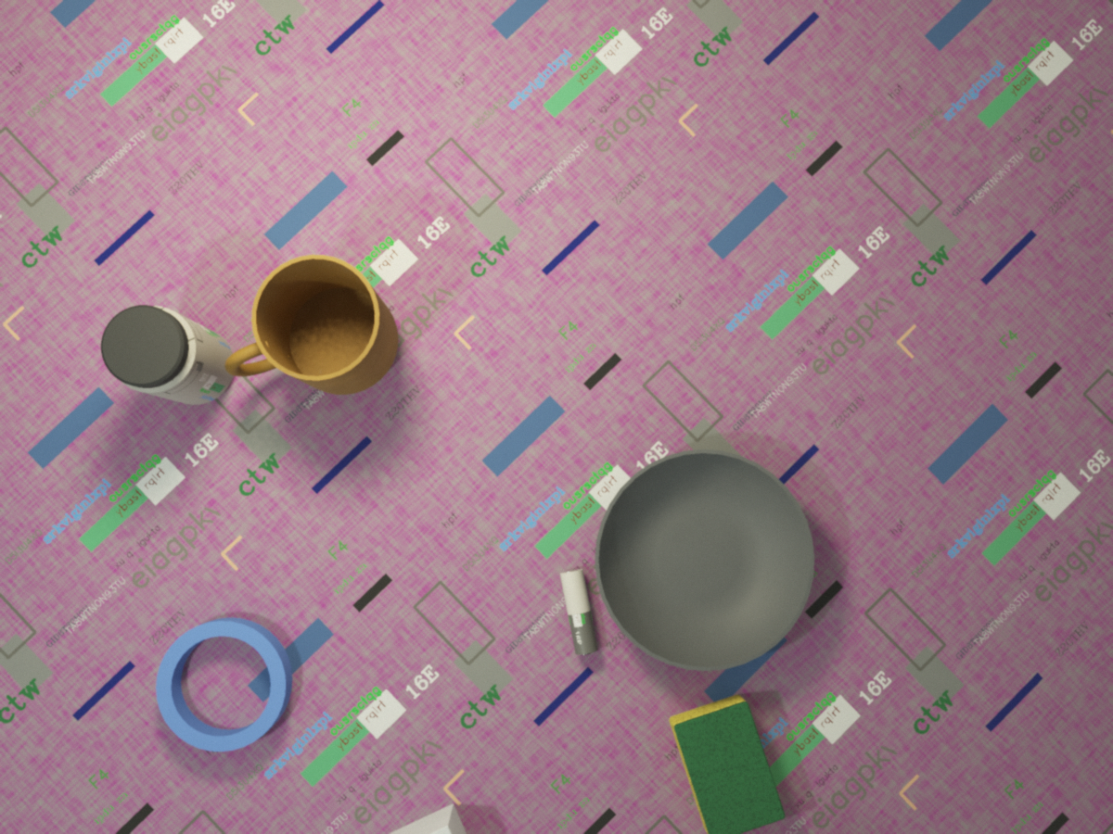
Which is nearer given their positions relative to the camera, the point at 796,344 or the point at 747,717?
the point at 747,717

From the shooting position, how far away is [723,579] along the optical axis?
878 mm

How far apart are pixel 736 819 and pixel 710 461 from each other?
0.895 feet

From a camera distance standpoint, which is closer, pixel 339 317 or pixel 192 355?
pixel 192 355

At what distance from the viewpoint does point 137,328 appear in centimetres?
75.6

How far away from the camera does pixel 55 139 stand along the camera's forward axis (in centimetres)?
89.4

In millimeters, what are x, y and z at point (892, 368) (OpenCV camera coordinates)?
(275, -40, 898)

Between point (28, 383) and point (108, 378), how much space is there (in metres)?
0.063

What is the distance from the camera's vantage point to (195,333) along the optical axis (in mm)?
784

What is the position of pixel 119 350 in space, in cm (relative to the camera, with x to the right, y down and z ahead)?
(-30.1, -4.6, 75.5)

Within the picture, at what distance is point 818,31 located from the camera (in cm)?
91.6

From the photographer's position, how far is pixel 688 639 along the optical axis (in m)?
0.862

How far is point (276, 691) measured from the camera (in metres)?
0.844

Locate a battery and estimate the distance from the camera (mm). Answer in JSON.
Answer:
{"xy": [579, 612], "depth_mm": 860}

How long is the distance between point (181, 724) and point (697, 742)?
15.54 inches

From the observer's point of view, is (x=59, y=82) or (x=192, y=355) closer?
(x=192, y=355)

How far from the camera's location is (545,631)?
876 mm

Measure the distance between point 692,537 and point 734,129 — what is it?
338 mm

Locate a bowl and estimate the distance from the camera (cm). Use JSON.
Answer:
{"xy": [704, 560], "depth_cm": 87.9}
